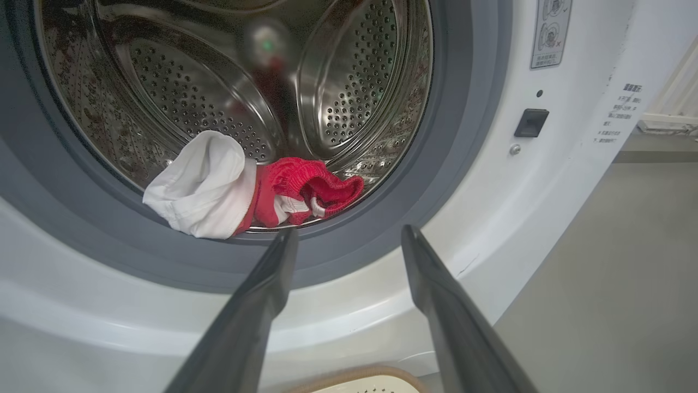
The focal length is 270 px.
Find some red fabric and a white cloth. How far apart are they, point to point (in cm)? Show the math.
Red fabric: at (296, 178), depth ≈ 25.3 cm
White cloth: at (199, 192), depth ≈ 24.4 cm
Difference in the image plane ≈ 8.9 cm
Depth difference = 25.3 - 24.4 = 0.9 cm
Distance = √(difference in the image plane² + depth difference²) = √(8.9² + 0.9²) = 8.9 cm
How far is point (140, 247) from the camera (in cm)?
21.4
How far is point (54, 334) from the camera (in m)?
0.202
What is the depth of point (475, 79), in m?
0.165
